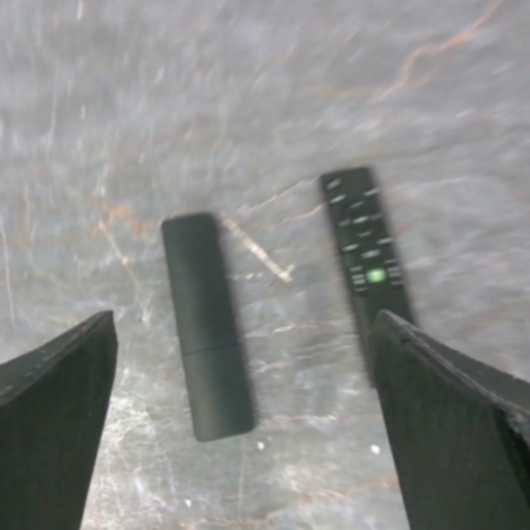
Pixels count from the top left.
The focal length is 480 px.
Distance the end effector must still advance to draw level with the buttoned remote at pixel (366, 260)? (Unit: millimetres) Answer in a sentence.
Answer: Counting only the direction the gripper points, the buttoned remote at pixel (366, 260) is ahead of the jaw tips by 124 mm.
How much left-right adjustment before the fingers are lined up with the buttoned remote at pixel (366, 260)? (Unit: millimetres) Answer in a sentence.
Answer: Taken left-right from the claw, the buttoned remote at pixel (366, 260) is located 80 mm right.
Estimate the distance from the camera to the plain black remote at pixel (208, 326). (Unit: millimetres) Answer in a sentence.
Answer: The camera's distance to the plain black remote at pixel (208, 326) comes out to 314 mm.
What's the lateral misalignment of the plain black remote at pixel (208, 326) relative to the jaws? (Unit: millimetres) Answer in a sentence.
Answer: I need to move sideways to line up with the plain black remote at pixel (208, 326), and the move is 25 mm left.
